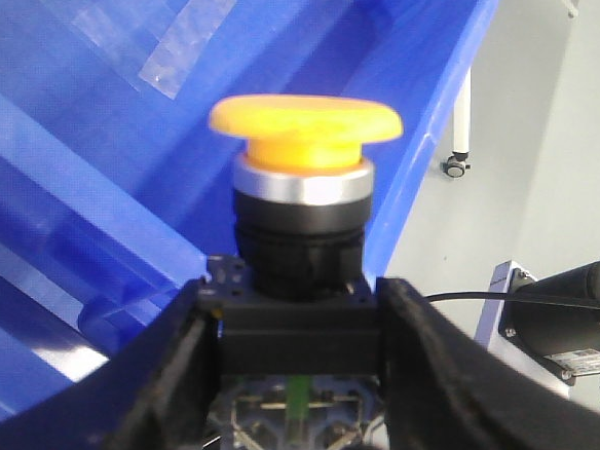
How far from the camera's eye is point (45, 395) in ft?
0.465

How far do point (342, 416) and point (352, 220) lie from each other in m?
0.043

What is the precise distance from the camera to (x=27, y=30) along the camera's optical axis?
32.8 centimetres

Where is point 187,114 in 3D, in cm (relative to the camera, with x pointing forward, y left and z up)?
(38.1, 8.6, 8.4)

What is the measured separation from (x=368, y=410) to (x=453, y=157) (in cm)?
164.4

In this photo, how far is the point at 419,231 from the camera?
60.70 inches

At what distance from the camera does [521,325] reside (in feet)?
1.590

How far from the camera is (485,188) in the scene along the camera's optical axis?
5.721ft

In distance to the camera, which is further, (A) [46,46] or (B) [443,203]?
(B) [443,203]

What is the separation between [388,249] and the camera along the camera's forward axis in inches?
8.92

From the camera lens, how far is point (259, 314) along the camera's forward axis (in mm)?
105

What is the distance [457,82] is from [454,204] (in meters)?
1.416

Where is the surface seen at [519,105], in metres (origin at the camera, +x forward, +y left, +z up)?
(1.996, -0.867, 0.474)

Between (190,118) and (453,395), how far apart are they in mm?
340

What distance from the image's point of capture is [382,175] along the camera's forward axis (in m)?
0.261

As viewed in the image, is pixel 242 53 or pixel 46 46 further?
pixel 242 53

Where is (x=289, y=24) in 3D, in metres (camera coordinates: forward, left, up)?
(0.466, 0.010, 0.189)

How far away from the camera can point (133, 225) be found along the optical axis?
0.164 m

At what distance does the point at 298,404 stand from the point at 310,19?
442 mm

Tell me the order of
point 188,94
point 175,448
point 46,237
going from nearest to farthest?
point 175,448, point 46,237, point 188,94

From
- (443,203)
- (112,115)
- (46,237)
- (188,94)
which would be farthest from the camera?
(443,203)

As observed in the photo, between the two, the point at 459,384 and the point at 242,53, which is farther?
the point at 242,53

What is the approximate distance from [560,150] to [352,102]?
2.193m
